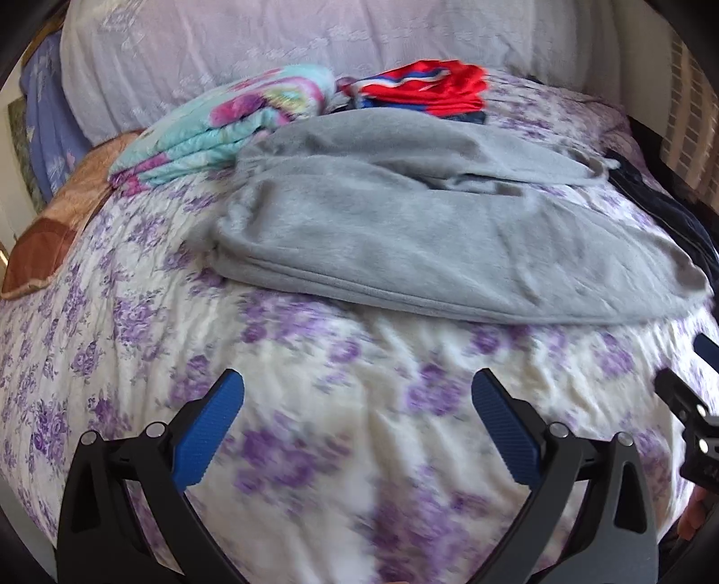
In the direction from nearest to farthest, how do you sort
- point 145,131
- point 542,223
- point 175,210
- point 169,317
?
point 169,317 → point 542,223 → point 175,210 → point 145,131

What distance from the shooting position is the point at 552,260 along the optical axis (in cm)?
20.6

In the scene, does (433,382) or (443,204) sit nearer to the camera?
(433,382)

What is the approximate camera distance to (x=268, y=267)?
0.605ft

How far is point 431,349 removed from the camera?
0.571ft

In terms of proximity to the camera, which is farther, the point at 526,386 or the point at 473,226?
the point at 473,226

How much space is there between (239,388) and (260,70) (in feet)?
2.72

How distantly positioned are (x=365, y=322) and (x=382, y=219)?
92 millimetres

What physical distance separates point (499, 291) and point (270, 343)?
0.16m

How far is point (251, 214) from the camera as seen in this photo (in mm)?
220

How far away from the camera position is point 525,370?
153 mm

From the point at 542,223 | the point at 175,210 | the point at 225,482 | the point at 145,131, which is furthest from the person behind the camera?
the point at 145,131

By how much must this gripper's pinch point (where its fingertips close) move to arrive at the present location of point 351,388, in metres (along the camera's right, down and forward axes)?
(-0.003, 0.019, 0.021)

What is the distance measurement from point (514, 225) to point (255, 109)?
0.39 m

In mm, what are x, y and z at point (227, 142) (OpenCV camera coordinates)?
(-208, -245, 360)

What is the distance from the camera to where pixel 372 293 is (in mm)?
175

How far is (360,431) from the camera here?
0.432ft

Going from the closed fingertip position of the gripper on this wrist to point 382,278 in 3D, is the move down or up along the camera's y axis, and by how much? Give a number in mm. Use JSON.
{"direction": "up", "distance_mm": 46}

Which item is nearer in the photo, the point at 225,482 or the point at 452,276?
the point at 225,482

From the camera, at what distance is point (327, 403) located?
14.1 centimetres

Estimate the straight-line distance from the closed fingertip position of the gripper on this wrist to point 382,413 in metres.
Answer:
0.04

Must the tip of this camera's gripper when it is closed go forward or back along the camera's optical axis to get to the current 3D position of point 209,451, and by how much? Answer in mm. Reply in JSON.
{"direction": "back", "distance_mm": 58}

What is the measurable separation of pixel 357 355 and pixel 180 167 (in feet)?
1.48

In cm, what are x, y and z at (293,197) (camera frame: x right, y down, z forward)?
(-5.3, -8.2, 21.8)

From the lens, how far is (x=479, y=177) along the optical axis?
28.2 cm

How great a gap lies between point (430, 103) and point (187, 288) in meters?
0.41

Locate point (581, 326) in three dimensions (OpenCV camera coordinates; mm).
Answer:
(178, 25, 165)
